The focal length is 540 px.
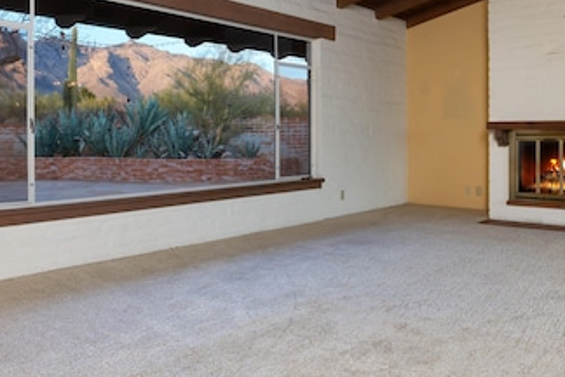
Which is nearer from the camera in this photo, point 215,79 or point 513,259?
point 513,259

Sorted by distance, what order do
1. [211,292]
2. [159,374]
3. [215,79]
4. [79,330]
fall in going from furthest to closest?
[215,79], [211,292], [79,330], [159,374]

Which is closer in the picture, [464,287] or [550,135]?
[464,287]

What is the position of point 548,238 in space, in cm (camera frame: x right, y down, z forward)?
(253, 46, 509)

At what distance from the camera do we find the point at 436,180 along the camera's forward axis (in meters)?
7.31

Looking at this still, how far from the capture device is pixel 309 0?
598 centimetres

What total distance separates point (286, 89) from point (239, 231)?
1.68 m

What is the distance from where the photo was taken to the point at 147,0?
449cm

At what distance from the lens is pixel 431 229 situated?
5545mm

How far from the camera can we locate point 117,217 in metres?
4.47

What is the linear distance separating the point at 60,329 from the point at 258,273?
143cm

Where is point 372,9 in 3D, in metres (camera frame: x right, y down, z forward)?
(1.17, -2.33, 6.83)

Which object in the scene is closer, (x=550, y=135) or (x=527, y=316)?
(x=527, y=316)

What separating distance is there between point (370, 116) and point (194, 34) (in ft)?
8.96

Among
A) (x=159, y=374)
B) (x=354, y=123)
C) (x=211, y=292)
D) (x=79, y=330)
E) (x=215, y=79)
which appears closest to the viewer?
(x=159, y=374)

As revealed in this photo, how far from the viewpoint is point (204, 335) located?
109 inches

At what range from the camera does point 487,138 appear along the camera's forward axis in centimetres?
679

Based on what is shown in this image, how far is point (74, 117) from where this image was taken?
14.2 ft

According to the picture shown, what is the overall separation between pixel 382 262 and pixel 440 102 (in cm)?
374

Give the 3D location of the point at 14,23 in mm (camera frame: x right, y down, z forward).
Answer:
(-1894, -1179, 3861)

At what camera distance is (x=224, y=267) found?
4122mm

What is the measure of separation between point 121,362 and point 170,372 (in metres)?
0.27

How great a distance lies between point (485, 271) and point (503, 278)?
19 centimetres
